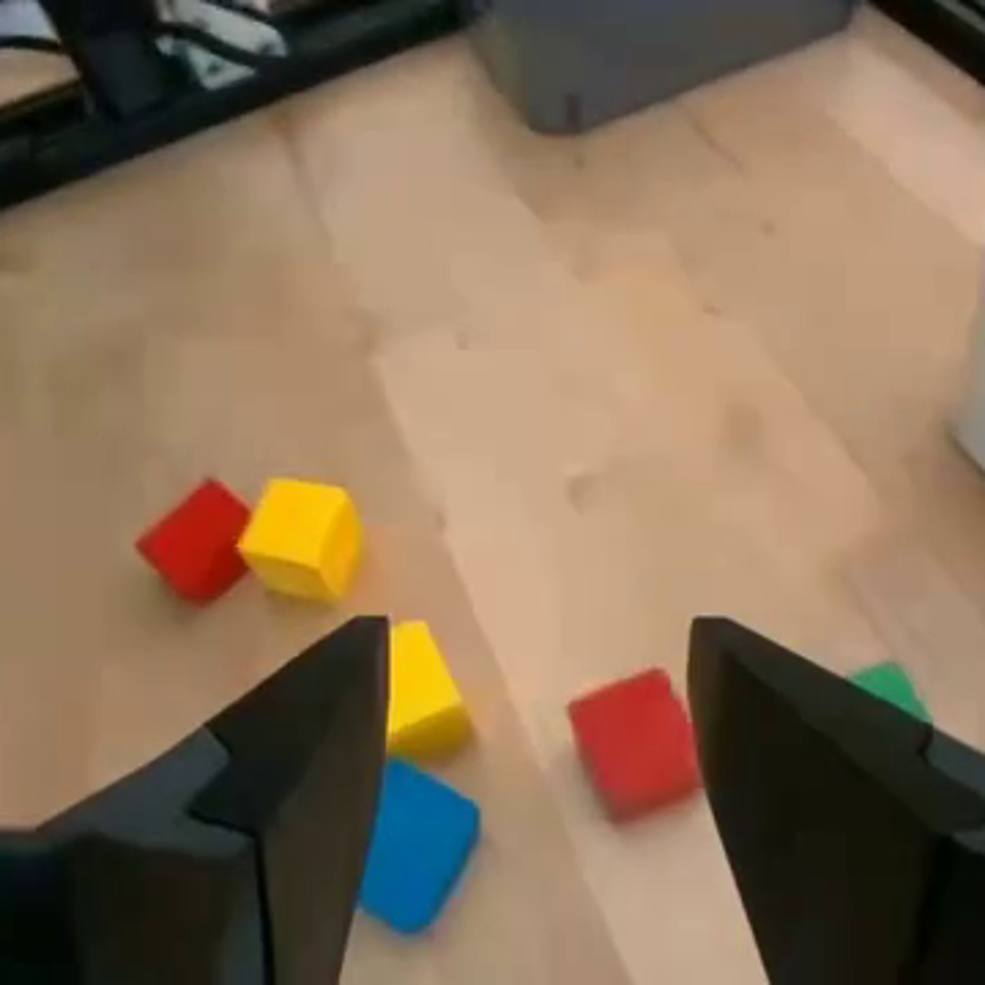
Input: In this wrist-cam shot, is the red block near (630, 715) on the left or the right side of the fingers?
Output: right
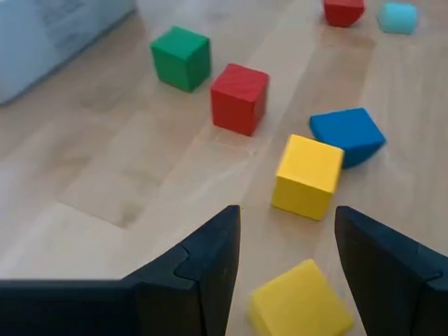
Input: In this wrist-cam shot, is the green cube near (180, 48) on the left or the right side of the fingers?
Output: left
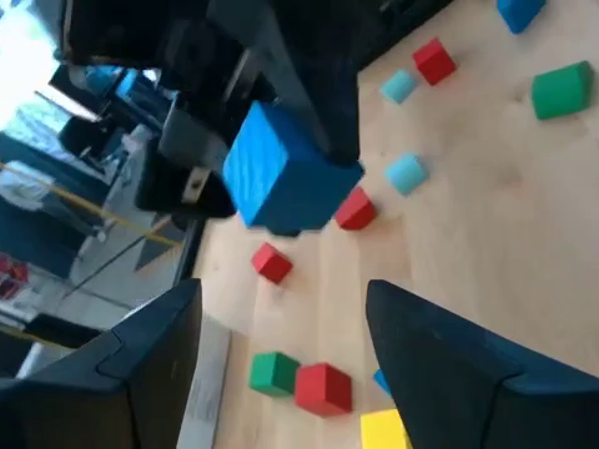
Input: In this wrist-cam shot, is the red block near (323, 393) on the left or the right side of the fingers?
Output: right
